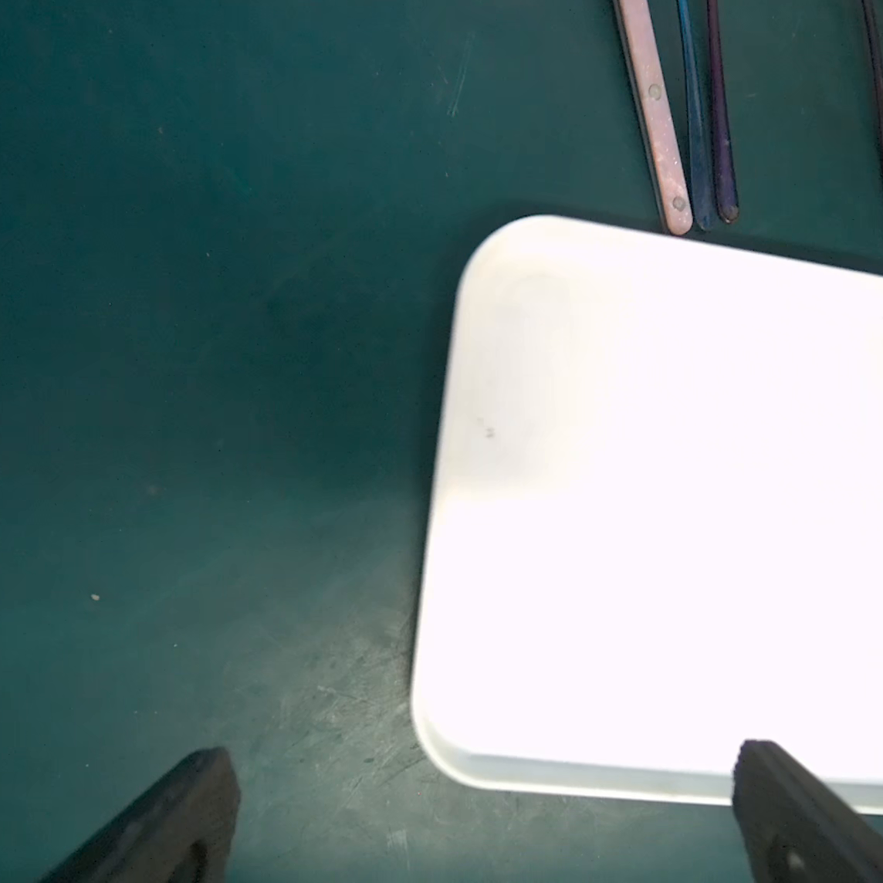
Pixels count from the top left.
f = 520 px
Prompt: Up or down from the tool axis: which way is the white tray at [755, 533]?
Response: down

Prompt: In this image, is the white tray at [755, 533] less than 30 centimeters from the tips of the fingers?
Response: yes

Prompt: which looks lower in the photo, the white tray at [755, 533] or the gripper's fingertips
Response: the gripper's fingertips

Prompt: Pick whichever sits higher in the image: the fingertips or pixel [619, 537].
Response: pixel [619, 537]

